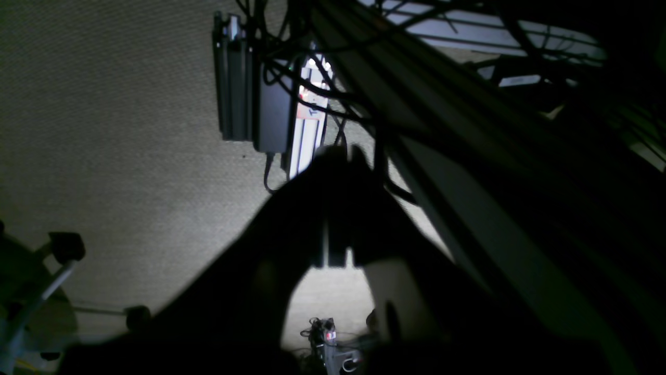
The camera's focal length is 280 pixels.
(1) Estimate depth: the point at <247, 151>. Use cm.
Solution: Roughly 66.7 cm from the viewpoint.
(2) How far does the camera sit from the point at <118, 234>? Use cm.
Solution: About 74.2 cm.
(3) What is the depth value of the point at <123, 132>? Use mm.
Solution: About 574 mm.
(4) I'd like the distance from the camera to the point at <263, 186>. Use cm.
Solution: The point at <263, 186> sits about 74.5 cm away.
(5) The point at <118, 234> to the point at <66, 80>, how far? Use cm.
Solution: 41.1 cm
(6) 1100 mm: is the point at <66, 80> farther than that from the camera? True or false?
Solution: False
